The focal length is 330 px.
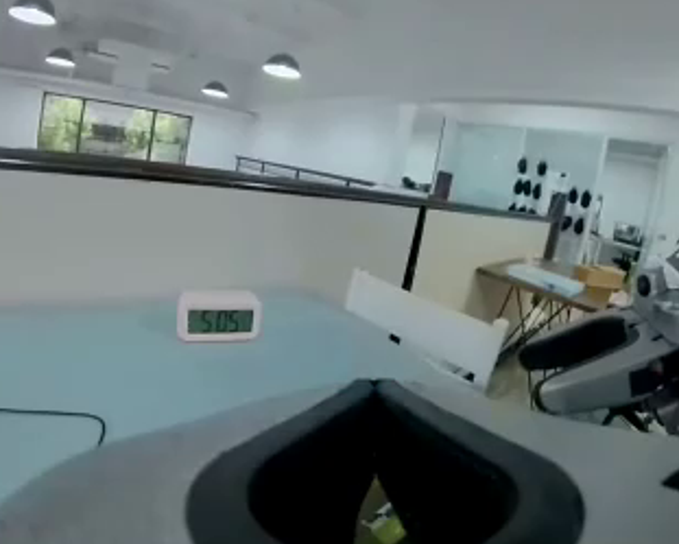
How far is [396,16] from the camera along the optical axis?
12.144ft

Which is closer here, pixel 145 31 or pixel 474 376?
pixel 474 376

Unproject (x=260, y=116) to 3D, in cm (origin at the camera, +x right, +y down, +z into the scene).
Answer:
(-145.8, -275.0, 544.0)

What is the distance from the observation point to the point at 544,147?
4.150m

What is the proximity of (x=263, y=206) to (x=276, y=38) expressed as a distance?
590.7cm

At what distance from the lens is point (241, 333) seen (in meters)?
0.568

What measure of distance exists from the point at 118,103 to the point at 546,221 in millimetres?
6644

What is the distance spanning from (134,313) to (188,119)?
20.064 feet

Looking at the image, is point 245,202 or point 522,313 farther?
point 522,313

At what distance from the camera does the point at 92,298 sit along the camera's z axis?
569 mm

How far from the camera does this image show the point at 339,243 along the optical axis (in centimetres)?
93.2

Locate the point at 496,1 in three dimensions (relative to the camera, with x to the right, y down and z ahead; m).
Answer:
(1.750, -2.997, 2.674)

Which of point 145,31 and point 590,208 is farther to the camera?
point 145,31

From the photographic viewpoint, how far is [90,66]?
14.472 feet

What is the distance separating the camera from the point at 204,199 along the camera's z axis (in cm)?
65.0

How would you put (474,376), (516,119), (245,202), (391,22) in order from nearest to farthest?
1. (474,376)
2. (245,202)
3. (391,22)
4. (516,119)

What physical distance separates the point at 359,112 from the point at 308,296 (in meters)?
4.558

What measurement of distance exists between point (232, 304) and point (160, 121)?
243.39 inches

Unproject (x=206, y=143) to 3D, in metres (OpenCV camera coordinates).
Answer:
(-2.386, -2.206, 5.330)

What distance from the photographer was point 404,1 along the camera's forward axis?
138.15 inches

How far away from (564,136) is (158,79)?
6822 millimetres

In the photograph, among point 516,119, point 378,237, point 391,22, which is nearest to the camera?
point 378,237

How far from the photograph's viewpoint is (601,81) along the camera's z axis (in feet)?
7.043
